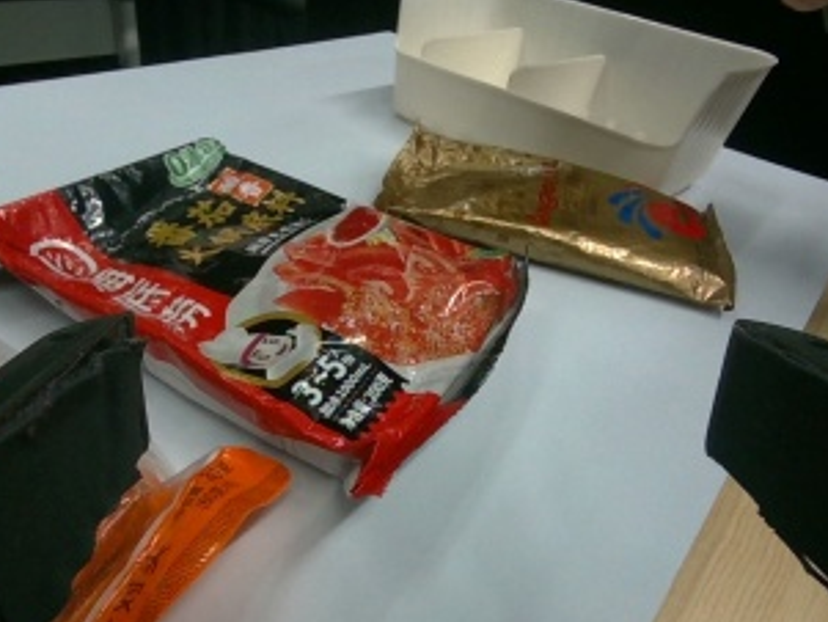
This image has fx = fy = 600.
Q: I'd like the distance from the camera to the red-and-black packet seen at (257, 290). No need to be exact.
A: 23 cm.
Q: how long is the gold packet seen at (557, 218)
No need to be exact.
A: 19 cm.
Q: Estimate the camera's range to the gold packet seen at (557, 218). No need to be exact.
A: 32 cm.
